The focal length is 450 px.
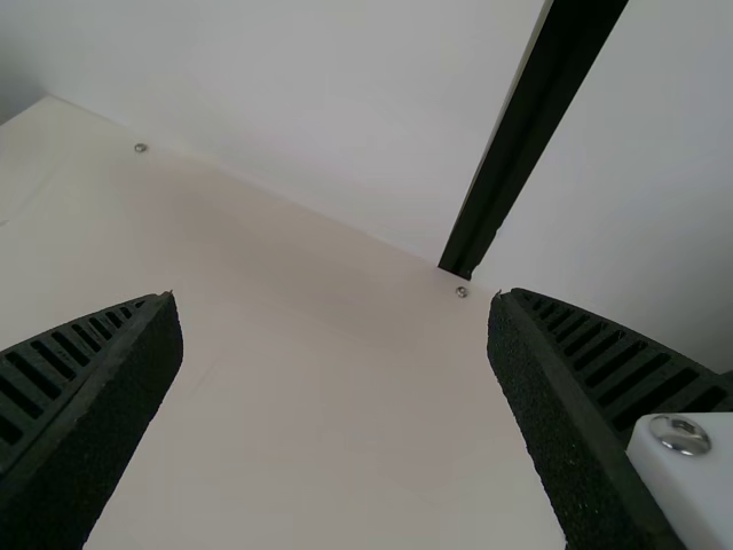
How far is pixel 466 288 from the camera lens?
19.96 inches

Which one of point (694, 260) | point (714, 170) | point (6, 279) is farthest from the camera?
point (6, 279)

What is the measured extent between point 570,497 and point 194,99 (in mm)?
521

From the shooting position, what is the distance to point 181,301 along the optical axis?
18.02 inches

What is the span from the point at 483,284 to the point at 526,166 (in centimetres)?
16.9

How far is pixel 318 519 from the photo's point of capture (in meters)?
0.366

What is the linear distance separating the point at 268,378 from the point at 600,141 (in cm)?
34.4

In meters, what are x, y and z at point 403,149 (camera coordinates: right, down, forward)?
(0.034, -0.115, 0.415)

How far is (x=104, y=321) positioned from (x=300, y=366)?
34.9 centimetres

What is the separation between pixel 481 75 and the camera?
33.2 cm

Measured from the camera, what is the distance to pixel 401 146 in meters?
0.414

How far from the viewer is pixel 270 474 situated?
38.1 centimetres

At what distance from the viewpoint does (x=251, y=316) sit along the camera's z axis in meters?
0.458

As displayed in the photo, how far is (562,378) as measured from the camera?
7.9 cm

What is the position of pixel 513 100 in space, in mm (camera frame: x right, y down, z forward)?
(109, -130, 335)

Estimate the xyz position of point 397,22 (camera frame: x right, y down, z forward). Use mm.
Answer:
(23, -186, 329)

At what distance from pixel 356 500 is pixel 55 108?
1.997 ft

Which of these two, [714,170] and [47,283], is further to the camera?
[47,283]

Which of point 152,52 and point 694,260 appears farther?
point 152,52

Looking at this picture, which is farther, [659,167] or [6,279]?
[6,279]

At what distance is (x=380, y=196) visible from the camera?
475 millimetres

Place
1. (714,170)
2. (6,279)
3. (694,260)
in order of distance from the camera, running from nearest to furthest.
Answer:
(714,170) → (694,260) → (6,279)

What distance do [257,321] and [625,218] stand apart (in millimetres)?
349
